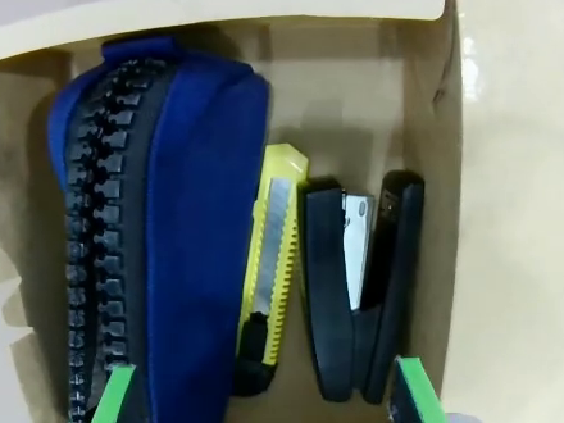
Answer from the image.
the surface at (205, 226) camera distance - 0.185 m.
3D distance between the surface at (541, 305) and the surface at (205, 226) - 0.136 m.
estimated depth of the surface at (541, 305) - 0.157 m.
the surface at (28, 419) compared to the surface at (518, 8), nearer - The surface at (518, 8).
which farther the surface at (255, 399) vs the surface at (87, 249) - The surface at (255, 399).
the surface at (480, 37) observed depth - 0.138 m.
